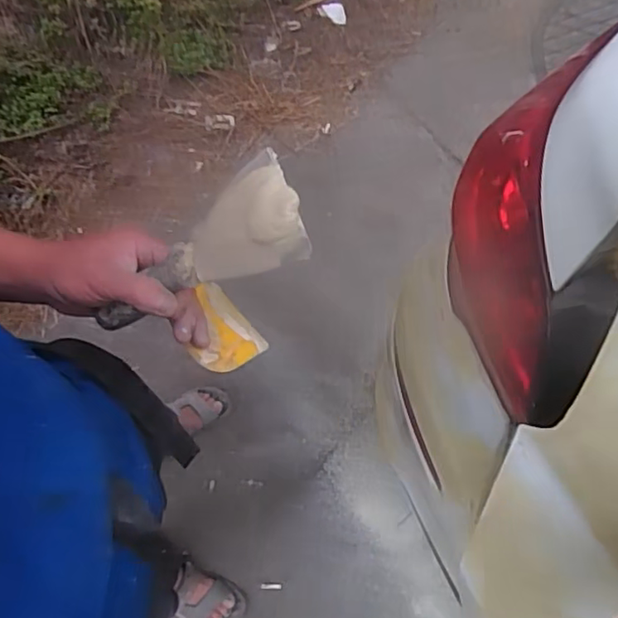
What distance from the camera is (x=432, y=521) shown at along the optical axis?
0.899 meters

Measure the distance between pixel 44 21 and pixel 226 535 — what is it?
148.3 centimetres

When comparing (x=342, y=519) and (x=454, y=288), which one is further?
(x=342, y=519)

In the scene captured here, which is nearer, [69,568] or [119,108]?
[69,568]

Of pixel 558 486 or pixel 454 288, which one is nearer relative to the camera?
pixel 558 486

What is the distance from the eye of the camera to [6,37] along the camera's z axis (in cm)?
168.6

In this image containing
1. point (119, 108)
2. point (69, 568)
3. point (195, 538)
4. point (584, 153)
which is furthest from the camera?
point (119, 108)

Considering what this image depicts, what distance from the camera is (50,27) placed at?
1.666m

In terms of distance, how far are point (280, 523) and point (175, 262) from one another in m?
1.037

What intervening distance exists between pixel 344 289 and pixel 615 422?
1119mm

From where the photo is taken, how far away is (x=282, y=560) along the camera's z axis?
50.95 inches

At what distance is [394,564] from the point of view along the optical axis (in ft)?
4.199

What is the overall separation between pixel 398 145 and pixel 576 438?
1412 mm

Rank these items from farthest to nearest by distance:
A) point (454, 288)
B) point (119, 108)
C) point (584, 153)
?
point (119, 108) → point (454, 288) → point (584, 153)

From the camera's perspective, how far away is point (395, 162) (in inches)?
65.22

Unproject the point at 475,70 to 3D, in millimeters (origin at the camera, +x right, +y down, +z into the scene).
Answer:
(507, -726, 1779)

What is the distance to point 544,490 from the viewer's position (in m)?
0.420

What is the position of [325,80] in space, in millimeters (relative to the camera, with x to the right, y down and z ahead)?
(49, -687, 1761)

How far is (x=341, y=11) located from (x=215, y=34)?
419 mm

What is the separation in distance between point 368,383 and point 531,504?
985mm

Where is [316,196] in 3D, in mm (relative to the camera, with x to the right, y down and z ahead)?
(22, -314, 1637)

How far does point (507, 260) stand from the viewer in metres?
0.597

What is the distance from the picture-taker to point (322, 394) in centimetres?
140.9
